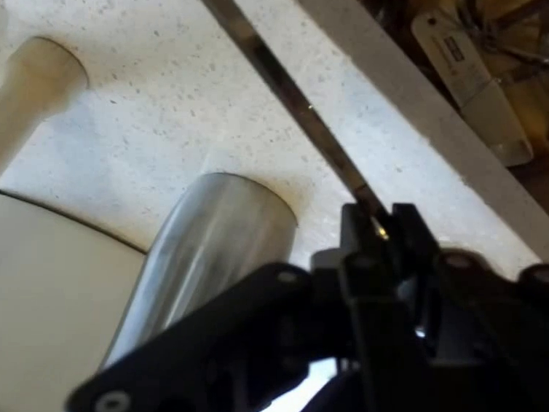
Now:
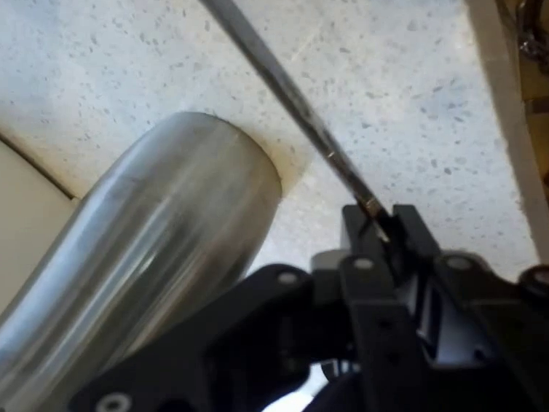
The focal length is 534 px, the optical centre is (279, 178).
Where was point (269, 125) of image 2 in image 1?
[263, 169]
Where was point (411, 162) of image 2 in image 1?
[371, 170]
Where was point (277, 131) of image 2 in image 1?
[271, 172]
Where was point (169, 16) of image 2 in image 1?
[166, 113]
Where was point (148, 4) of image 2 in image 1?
[150, 109]
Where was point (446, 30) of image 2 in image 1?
[344, 75]
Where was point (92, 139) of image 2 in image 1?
[152, 210]
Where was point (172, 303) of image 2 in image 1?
hidden
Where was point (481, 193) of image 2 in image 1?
[432, 180]
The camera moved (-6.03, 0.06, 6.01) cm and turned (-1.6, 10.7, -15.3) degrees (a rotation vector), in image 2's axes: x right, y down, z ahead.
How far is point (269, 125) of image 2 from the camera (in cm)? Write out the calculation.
Same point in image 1: (263, 169)
Lens distortion: small
Without the rotation = (263, 169) rotated by (1.6, -10.7, 15.3) degrees = (168, 136)
Shift in x = 168 - 269 = -101 px
Pixels from centre = 168 - 279 = -111 px
Depth = (focal length * move right - pixels from centre * move ahead) / shift = (534 * (-6.03) - (-111) * 6.01) / (-101) = (-3220.02 - (-667.11)) / (-101) = -2552.91 / (-101) = 25.3 cm
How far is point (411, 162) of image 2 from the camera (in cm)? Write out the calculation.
Same point in image 1: (371, 170)
Lens distortion: small
Without the rotation = (371, 170) rotated by (1.6, -10.7, 15.3) degrees = (272, 167)
Shift in x = 272 - 411 = -139 px
Pixels from centre = 272 - 279 = -7 px
Depth = (focal length * move right - pixels from centre * move ahead) / shift = (534 * (-6.03) - (-7) * 6.01) / (-139) = (-3220.02 - (-42.07)) / (-139) = -3177.95 / (-139) = 22.9 cm
